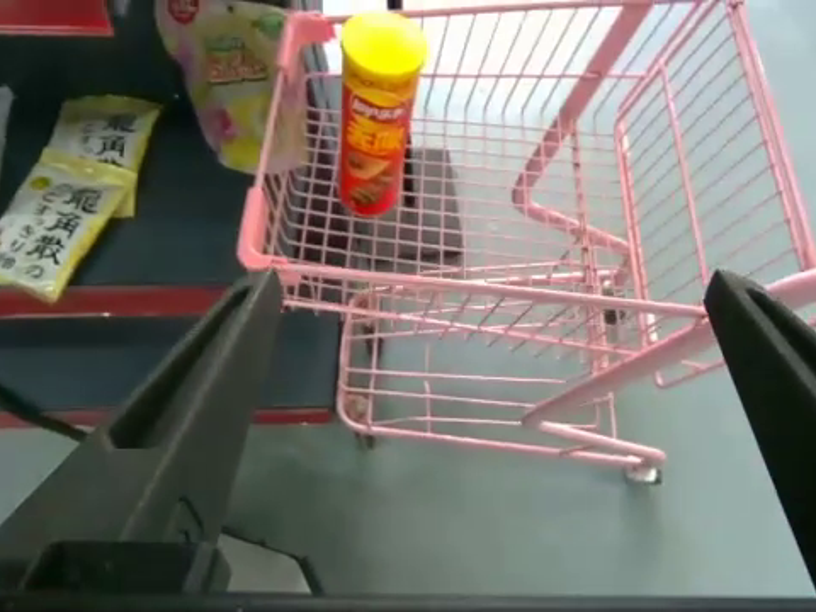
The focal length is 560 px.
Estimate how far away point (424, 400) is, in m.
1.110
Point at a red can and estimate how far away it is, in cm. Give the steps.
Location: (379, 111)
Edges: (343, 114), (411, 115)
Span in pixels = √((411 - 343)² + (115 - 114)²) = 68 px
True span ≈ 5.9 cm
Distance = focal length · true span / span in pixels = 560 · 5.9 / 68 = 48.6 cm
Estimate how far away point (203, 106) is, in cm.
68.6
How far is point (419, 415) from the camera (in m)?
1.097
